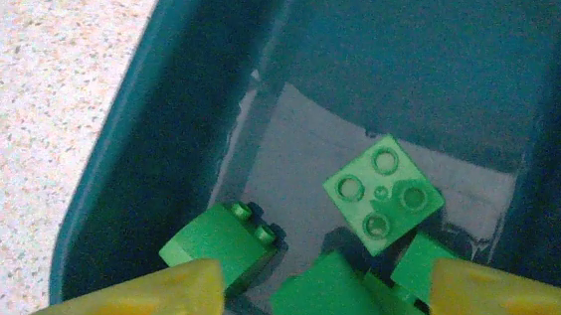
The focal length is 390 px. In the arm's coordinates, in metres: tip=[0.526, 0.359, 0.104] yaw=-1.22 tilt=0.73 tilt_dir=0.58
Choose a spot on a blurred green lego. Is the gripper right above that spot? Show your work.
Blurred green lego: pixel (323, 303)
Where the gripper would land: (349, 264)
Error right in the image ≈ -0.009 m
Error up in the image ≈ -0.012 m
Image right, in the arm's axes = (cos(yaw), sin(yaw)) = (cos(-1.22), sin(-1.22)) = (0.344, -0.939)
Image up, in the arm's axes = (-sin(yaw), cos(yaw)) = (0.939, 0.344)
Move = error right × image right + error up × image up = -0.009 × (0.344, -0.939) + (-0.012) × (0.939, 0.344) = (-0.014, 0.004) m
New position = tip + move = (0.526, 0.359) + (-0.014, 0.004) = (0.512, 0.363) m
Length of the move = √((-0.014)² + 0.004²) = 0.015 m
Lined up (within 0.02 m)? 0.015 < 0.02, so yes
